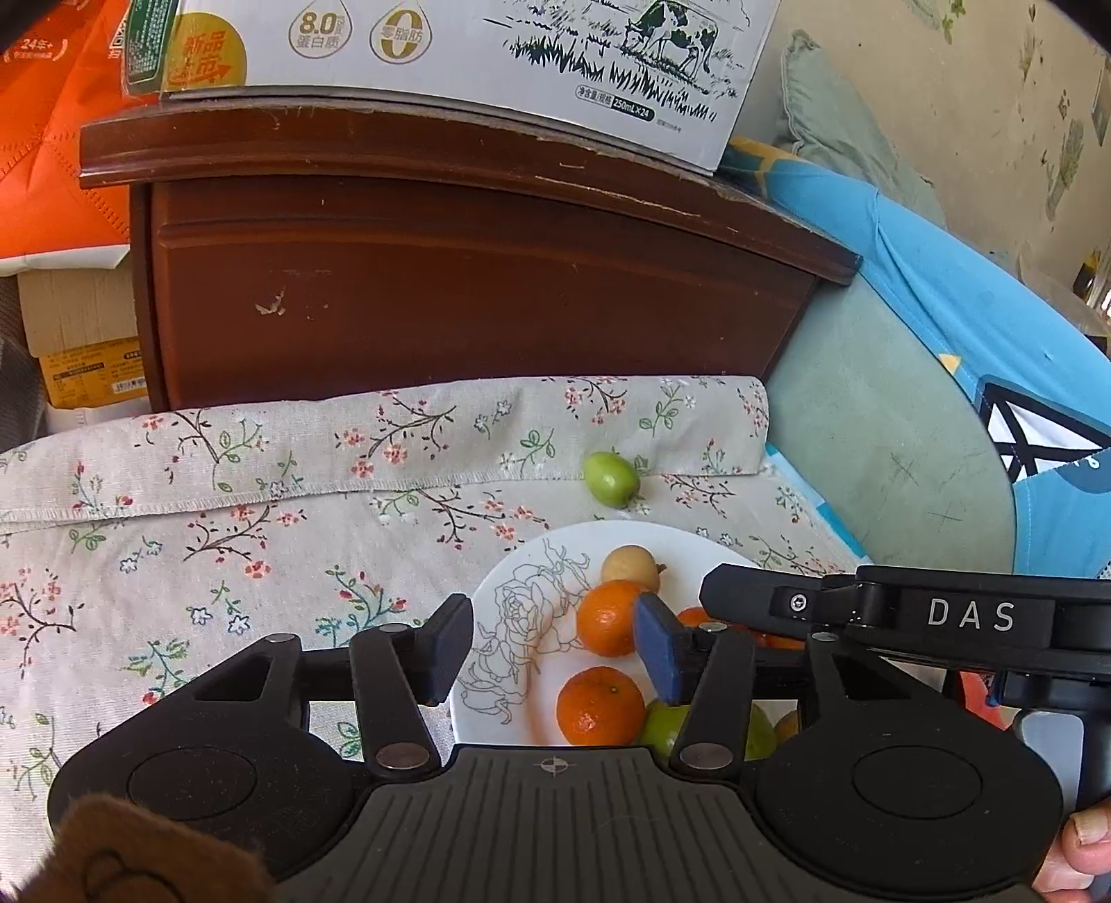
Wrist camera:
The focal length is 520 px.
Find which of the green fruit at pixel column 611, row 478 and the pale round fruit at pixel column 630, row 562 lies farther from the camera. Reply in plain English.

Comparing how far the green fruit at pixel column 611, row 478 and the pale round fruit at pixel column 630, row 562 are from the camera, the farther is the green fruit.

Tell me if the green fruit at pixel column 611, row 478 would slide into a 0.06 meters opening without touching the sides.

Yes.

